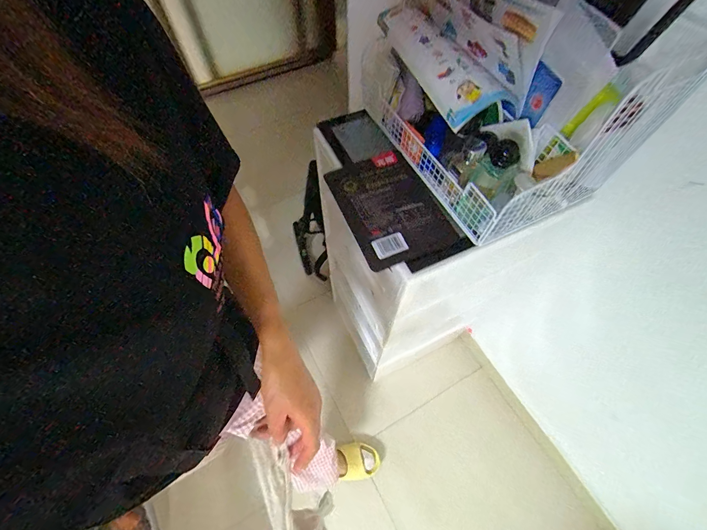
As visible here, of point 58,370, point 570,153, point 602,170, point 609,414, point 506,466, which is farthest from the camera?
point 506,466

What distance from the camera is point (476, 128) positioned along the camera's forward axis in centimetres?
50.5

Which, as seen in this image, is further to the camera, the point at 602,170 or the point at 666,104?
the point at 602,170

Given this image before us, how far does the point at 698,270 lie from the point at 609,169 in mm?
499

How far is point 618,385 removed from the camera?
0.988 metres

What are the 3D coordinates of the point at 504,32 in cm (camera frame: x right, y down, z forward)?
(18.2, -27.9, 38.8)

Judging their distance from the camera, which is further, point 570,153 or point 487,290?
point 487,290

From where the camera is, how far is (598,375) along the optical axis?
1.022 metres

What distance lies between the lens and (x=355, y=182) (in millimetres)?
581

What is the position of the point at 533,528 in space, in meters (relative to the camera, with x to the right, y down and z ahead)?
(0.600, 0.877, 1.076)

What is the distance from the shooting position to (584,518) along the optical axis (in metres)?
1.073

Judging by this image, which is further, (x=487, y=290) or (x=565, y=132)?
(x=487, y=290)

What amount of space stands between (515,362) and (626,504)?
49.7cm

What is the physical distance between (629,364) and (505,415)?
0.446 m

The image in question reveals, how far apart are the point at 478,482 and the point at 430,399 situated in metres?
0.306

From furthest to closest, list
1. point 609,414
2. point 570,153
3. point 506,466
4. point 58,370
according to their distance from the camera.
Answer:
1. point 506,466
2. point 609,414
3. point 570,153
4. point 58,370

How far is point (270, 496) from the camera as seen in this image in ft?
1.281

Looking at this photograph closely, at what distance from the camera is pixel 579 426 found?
108.7cm

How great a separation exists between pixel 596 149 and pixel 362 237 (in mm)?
329

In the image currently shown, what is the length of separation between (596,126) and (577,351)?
36.00 inches

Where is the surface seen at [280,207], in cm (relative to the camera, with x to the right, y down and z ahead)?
(-34.9, -27.8, 155.3)

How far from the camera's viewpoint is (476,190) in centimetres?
47.4

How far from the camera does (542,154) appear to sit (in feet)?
1.513
